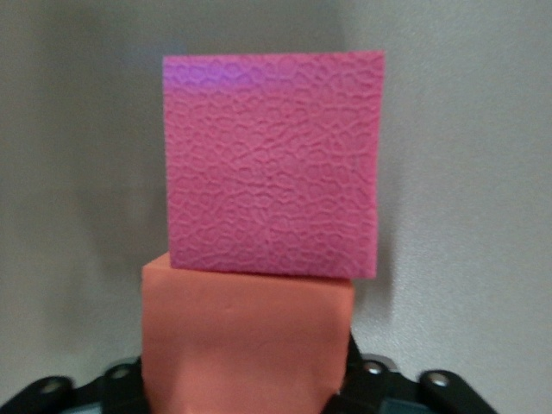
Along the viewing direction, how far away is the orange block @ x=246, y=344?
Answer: 9.7 centimetres
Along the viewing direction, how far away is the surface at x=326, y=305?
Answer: 9.4 centimetres
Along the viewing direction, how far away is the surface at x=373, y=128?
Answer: 8.7 centimetres
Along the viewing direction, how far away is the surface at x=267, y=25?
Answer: 14.3 centimetres
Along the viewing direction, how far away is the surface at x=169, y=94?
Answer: 9.2 centimetres
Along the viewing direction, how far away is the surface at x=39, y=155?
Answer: 16.2 centimetres
